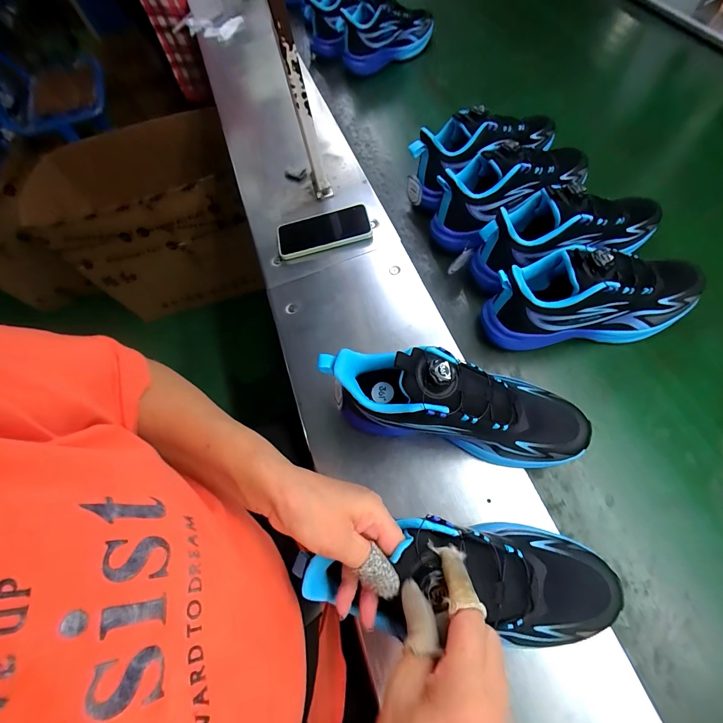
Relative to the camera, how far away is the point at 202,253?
47.63 inches

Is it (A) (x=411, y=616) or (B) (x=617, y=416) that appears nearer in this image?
(A) (x=411, y=616)

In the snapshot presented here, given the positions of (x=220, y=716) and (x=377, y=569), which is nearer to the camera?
(x=220, y=716)

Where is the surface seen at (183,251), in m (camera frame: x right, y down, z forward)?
(-0.640, -0.396, 1.189)

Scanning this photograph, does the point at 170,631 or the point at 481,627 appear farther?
the point at 481,627

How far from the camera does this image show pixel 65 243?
1102 mm

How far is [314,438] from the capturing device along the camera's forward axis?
1.459 feet

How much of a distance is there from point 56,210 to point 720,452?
6.379ft

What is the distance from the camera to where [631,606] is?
1.127ft

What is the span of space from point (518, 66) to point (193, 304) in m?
1.49

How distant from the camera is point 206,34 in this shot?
1.02 m

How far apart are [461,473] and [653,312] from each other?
0.32m

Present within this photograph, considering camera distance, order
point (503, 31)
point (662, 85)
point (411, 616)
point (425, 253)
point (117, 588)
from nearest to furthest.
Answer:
point (117, 588)
point (411, 616)
point (425, 253)
point (662, 85)
point (503, 31)

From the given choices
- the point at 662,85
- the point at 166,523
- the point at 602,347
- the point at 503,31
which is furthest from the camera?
the point at 503,31

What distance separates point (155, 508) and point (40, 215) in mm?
1668

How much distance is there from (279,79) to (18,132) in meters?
1.33

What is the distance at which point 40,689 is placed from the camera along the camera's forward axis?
120mm

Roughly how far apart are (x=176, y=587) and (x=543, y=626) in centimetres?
29.7

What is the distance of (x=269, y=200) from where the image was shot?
0.66 meters

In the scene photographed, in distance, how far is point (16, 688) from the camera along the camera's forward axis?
4.53 inches

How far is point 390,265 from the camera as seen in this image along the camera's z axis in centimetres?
52.8

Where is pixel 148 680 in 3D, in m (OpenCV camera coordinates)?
(-0.095, 0.142, 0.147)

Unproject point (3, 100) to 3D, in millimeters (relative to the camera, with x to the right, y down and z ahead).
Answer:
(-1610, -1174, 1486)
